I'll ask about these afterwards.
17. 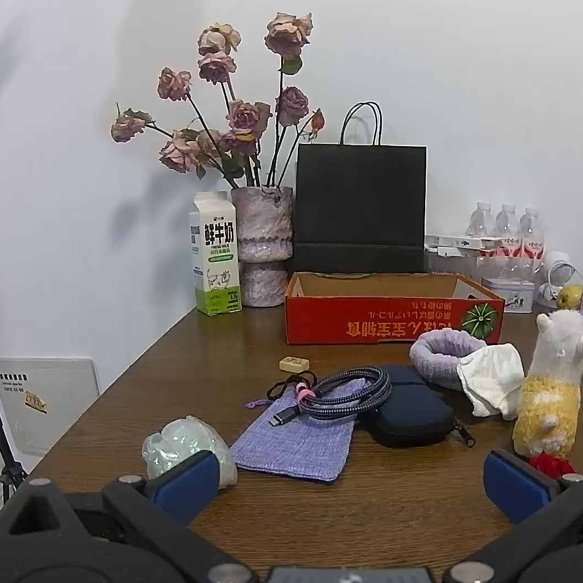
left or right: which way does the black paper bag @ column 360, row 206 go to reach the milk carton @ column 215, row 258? Left.
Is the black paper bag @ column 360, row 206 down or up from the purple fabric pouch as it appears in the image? Up.
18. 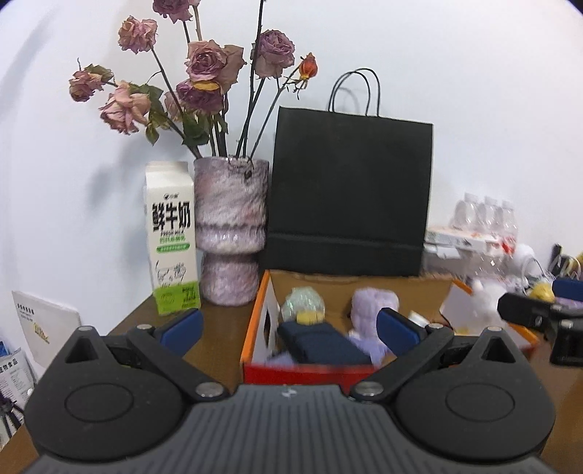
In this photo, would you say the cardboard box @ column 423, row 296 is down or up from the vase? Down.
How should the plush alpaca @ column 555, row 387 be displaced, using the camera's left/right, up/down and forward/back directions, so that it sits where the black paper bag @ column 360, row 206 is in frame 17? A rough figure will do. Left by 160mm / up by 308mm / forward by 431mm.
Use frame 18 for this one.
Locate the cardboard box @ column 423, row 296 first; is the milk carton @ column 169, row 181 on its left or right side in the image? Left.
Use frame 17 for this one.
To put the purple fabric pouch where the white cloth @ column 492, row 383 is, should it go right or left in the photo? Right.
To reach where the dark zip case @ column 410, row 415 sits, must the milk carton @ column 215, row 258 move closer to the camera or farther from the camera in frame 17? Closer.
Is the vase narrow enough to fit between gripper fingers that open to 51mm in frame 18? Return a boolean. False
